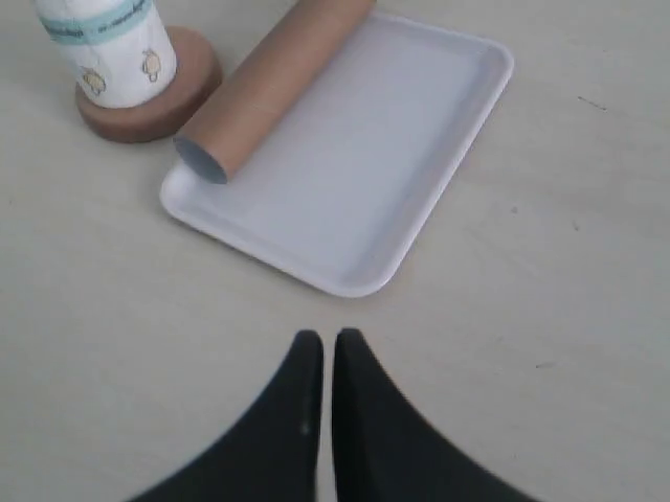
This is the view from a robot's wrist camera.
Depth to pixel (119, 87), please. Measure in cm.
43.1cm
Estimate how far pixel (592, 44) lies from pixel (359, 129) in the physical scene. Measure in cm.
21.5cm
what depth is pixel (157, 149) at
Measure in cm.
44.5cm
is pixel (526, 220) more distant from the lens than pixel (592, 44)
no
